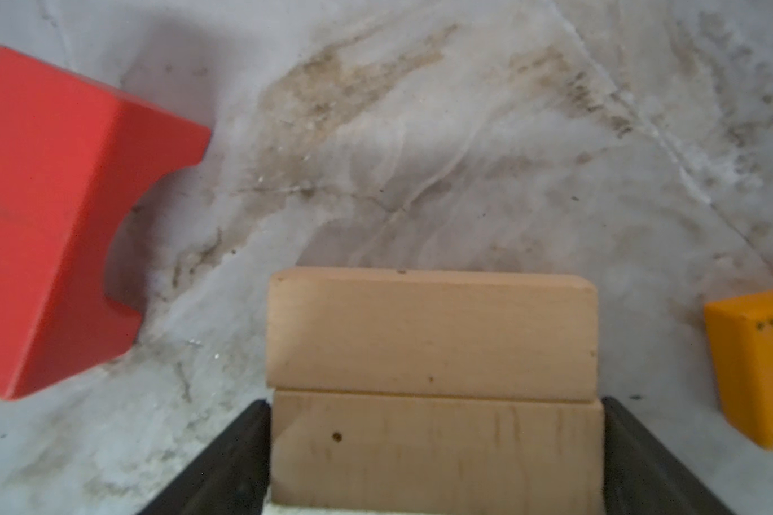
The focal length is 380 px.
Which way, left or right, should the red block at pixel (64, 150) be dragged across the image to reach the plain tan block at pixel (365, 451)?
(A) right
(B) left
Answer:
(A) right
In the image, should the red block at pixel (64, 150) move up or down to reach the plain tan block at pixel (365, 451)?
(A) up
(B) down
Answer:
(B) down
